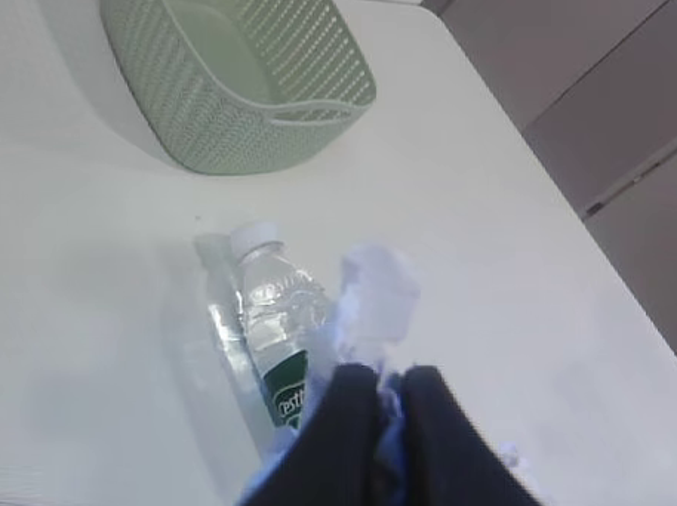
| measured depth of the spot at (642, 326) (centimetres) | 73.9 |
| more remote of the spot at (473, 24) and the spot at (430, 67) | spot at (473, 24) |
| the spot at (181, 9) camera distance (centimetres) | 60.8 |
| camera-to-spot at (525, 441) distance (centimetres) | 55.6 |
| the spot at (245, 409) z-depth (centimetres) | 44.2 |
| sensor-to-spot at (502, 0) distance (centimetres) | 187.3 |
